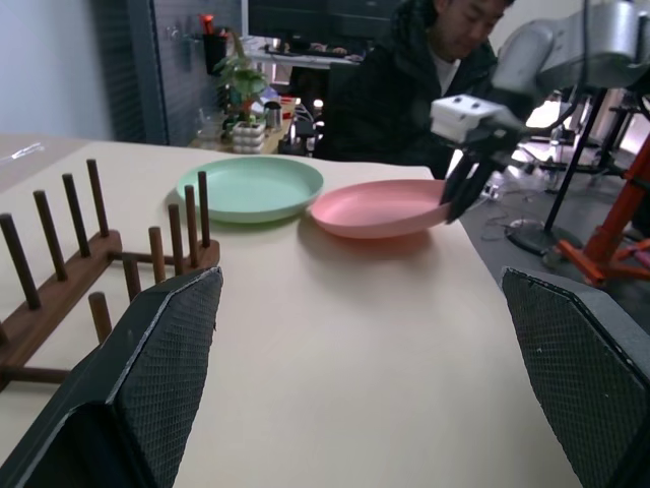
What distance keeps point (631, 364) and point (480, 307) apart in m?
0.34

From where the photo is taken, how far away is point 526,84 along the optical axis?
382 millimetres

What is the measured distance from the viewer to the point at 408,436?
10.09 inches

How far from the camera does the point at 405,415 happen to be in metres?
0.27

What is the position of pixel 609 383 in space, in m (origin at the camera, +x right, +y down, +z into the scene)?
(0.047, 0.023, 0.065)

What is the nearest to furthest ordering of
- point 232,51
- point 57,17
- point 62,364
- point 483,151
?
point 62,364 → point 483,151 → point 57,17 → point 232,51

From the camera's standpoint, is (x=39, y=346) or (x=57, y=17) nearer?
(x=39, y=346)

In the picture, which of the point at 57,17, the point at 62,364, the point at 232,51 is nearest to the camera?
the point at 62,364

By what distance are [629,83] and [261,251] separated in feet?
1.25

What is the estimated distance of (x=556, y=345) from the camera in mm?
80

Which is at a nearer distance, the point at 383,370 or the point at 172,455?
the point at 172,455

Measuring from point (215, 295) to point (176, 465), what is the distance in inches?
1.46

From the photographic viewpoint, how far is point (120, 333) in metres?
0.07

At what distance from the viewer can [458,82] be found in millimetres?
1024

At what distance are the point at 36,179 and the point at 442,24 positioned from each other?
2.902ft

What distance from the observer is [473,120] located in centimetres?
35.4

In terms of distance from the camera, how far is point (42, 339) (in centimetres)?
29.2

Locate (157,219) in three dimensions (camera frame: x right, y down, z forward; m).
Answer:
(-0.200, -0.032, 0.479)

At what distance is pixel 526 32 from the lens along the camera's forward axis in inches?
15.25

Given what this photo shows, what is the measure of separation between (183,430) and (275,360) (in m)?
0.23

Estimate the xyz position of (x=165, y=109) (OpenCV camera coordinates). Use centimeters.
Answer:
(-46.2, -39.7, 115.2)

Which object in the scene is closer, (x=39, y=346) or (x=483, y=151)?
(x=39, y=346)

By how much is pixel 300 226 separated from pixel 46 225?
0.26 metres
